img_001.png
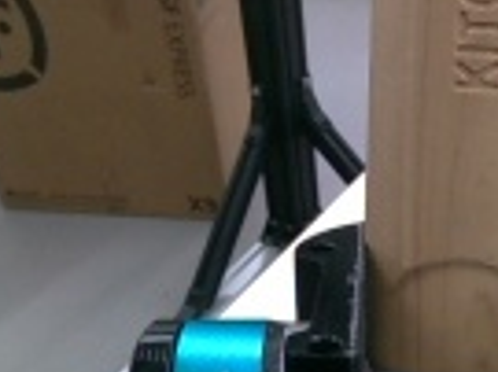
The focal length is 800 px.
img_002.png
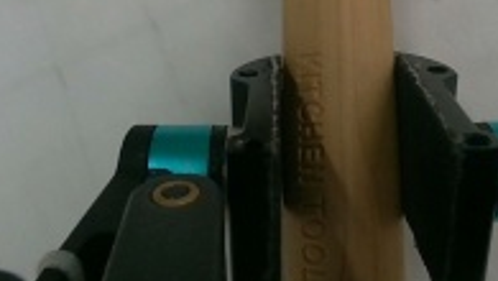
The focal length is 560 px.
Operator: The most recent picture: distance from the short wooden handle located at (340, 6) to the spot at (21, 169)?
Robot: 8 centimetres
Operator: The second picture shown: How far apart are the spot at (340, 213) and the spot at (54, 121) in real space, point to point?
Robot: 7 centimetres
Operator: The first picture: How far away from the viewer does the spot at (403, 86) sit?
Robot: 8 centimetres
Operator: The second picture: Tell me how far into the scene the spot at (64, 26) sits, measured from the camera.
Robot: 13 centimetres
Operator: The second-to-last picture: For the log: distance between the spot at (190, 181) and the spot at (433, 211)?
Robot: 158 centimetres
